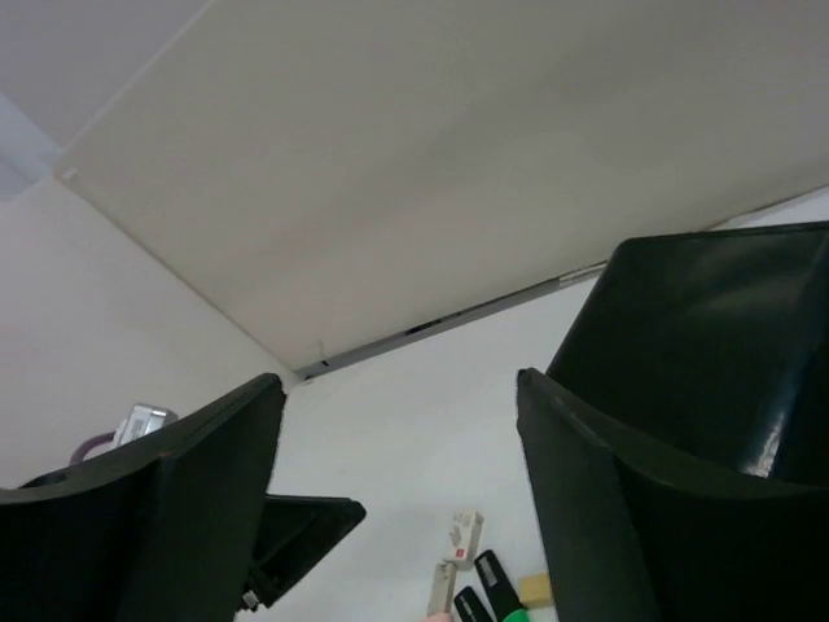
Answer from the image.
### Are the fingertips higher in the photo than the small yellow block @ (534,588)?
Yes.

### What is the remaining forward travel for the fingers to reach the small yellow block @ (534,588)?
22 millimeters.

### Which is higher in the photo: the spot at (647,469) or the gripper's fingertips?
The gripper's fingertips.

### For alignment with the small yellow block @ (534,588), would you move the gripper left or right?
Right.

